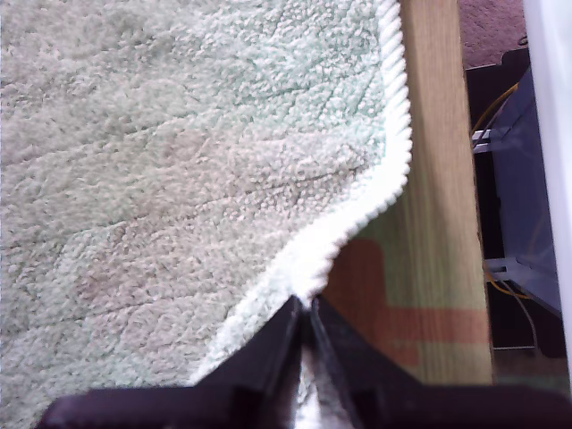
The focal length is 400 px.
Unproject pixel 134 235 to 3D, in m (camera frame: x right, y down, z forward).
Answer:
(-0.074, 0.008, 0.190)

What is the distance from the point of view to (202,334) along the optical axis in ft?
0.598

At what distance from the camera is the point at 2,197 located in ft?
0.692

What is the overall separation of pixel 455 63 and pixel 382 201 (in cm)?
6.9

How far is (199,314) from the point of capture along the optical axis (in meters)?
0.182

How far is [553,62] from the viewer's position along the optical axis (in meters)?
0.166

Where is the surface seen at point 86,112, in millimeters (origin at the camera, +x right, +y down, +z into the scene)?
(-100, -52, 198)

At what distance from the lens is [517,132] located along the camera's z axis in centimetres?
60.7

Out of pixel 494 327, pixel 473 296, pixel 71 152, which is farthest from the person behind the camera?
pixel 494 327

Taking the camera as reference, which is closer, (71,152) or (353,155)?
(353,155)

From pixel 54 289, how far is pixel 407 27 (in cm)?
20.5

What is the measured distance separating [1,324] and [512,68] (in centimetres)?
82.0

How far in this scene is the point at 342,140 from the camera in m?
0.173

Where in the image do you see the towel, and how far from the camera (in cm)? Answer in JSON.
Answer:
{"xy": [162, 161], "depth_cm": 18.9}

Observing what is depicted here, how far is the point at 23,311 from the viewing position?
0.670ft

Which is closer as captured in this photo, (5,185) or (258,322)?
(258,322)

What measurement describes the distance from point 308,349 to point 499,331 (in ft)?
2.258

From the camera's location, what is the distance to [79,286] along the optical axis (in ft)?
0.642
